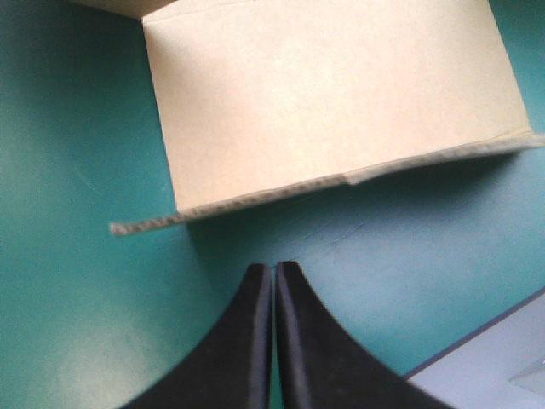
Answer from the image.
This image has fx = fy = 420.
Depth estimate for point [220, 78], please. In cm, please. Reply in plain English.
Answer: Depth: 22.0 centimetres.
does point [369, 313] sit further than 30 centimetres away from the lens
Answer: No.
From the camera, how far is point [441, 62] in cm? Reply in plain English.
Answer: Around 21.8 centimetres.
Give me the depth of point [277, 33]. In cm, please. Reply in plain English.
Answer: Estimated at 22.5 centimetres.
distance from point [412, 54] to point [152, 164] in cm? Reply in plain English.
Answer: Roughly 14.5 centimetres.
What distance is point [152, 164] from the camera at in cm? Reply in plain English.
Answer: Estimated at 21.1 centimetres.
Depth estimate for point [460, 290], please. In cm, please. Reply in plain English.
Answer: 19.3 centimetres from the camera.
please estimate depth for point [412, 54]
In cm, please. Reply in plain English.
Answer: 22.0 centimetres or so.
